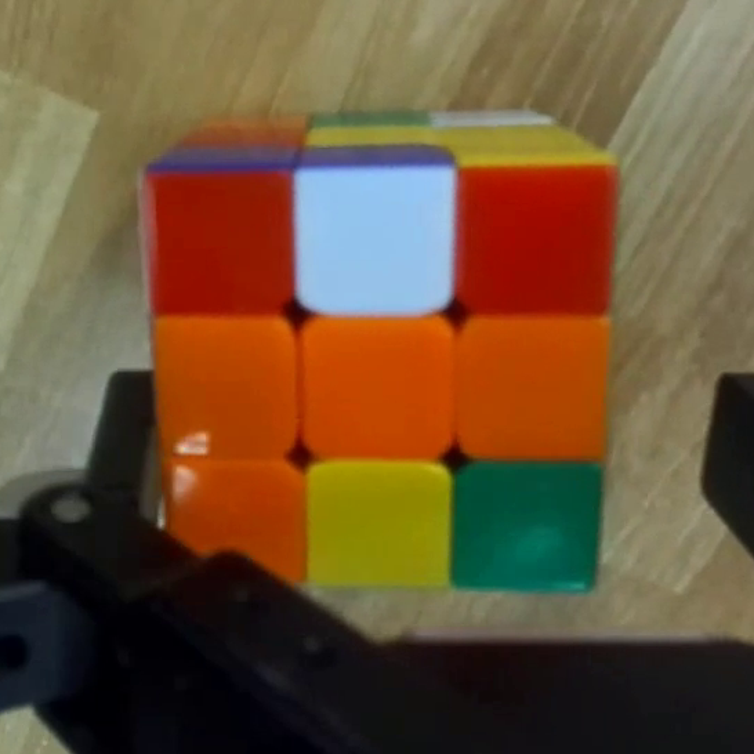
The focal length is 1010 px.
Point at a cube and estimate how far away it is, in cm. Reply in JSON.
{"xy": [376, 194], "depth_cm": 12.3}
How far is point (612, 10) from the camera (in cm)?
16.7
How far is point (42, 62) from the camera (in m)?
0.178
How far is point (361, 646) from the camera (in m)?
0.087
